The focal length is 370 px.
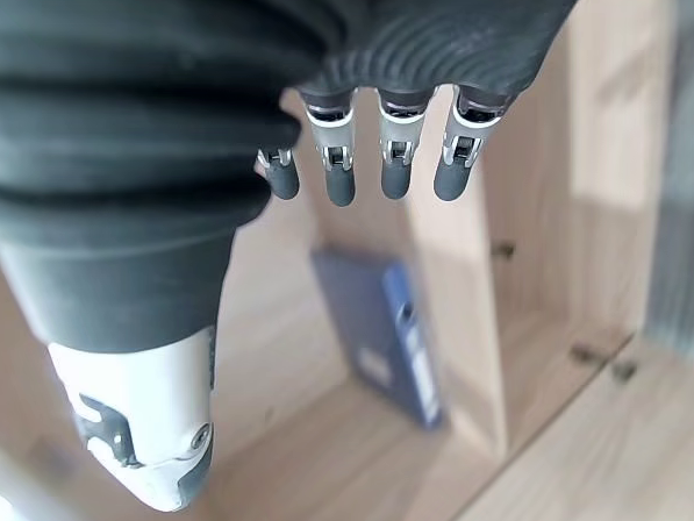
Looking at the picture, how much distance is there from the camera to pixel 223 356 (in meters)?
0.61

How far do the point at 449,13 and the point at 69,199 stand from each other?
0.223ft

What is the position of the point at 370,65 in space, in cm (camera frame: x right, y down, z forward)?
(0.5, -4.0, 7.8)

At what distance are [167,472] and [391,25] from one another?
0.310ft

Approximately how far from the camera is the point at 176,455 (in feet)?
0.23

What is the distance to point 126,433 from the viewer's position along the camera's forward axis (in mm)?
59

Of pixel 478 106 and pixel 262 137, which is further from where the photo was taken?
pixel 478 106

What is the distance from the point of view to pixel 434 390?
1.933 ft

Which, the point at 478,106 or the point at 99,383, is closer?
the point at 99,383

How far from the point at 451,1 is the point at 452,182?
113 mm

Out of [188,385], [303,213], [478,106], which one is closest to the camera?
[188,385]

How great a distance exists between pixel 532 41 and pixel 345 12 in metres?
0.04

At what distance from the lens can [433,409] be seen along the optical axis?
1.962 ft

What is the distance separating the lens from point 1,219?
0.143 ft

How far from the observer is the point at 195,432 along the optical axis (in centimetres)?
7.2

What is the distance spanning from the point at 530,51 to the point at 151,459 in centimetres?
11.1

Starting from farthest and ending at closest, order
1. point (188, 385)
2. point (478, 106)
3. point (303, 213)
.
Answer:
point (303, 213)
point (478, 106)
point (188, 385)

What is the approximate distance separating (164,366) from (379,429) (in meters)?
0.61

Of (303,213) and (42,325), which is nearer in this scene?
(42,325)

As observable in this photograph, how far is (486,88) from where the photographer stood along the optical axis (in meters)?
0.10

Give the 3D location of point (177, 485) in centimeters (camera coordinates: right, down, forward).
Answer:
(-3.7, 4.9, 7.7)

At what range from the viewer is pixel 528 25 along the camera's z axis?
0.243 ft

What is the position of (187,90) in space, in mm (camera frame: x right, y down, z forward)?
(-21, -22, 48)
